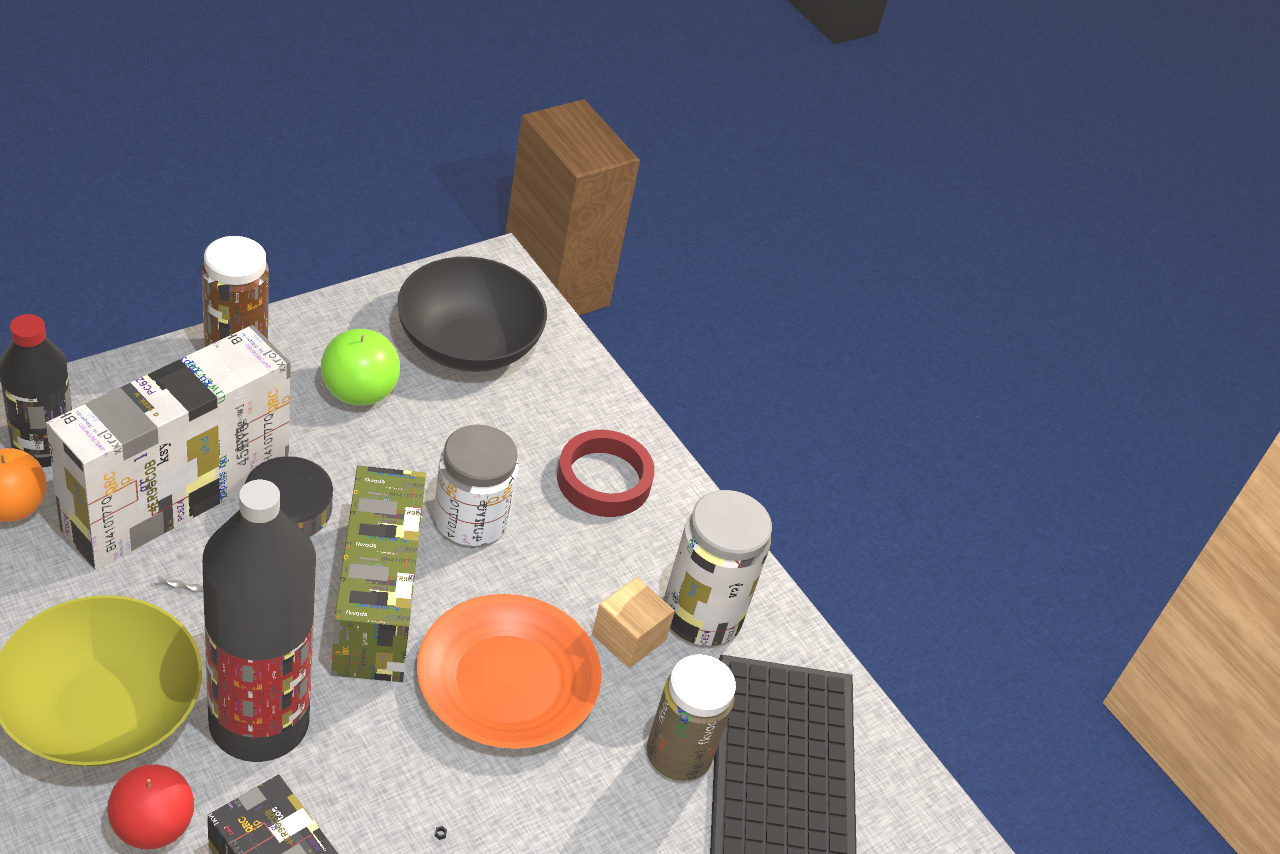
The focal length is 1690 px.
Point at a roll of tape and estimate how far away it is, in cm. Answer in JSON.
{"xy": [597, 498], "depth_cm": 171.4}
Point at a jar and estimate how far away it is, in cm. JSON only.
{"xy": [718, 566], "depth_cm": 154.6}
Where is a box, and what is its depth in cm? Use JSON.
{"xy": [378, 574], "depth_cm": 152.4}
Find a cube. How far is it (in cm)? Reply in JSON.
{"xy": [633, 622], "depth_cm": 158.2}
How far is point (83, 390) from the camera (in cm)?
173.0
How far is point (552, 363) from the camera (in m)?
1.868
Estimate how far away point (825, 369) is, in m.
3.199
